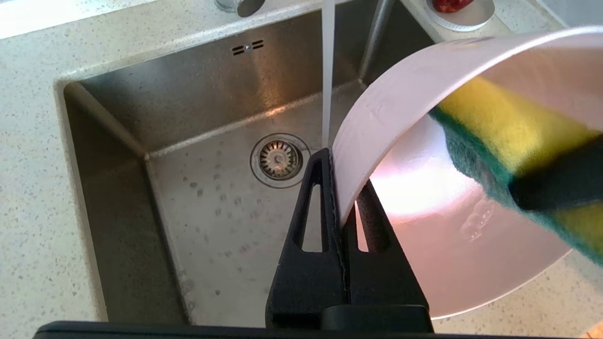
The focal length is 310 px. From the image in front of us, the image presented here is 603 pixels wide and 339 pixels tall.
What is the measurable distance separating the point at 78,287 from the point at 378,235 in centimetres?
32.0

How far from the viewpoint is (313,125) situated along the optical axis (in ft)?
1.937

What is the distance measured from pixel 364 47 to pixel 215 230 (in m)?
0.424

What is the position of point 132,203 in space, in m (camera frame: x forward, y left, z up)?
(0.440, 0.247, -0.043)

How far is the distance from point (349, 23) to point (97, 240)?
46.5 cm

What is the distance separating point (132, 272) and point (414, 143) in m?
0.355

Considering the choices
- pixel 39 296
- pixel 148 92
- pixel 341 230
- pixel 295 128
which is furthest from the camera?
pixel 295 128

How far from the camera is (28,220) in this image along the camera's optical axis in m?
0.315

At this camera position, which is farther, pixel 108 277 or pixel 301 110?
pixel 301 110

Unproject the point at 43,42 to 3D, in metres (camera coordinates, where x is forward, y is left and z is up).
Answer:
(0.417, 0.359, 0.181)

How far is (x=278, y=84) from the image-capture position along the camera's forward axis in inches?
21.22

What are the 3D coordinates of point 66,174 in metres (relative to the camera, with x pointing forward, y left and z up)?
(0.339, 0.266, -0.001)

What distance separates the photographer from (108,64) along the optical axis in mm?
395

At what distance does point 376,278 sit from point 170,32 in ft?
1.495

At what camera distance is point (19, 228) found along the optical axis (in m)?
0.311

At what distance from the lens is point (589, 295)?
12.42 inches

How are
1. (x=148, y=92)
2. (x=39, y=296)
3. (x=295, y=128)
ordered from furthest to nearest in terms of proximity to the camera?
(x=295, y=128) → (x=148, y=92) → (x=39, y=296)

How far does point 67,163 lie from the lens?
344 mm

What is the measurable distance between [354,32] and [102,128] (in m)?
0.423

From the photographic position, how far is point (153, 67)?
0.412 m

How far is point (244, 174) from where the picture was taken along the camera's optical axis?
1.868ft

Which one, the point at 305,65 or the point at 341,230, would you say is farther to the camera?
the point at 305,65
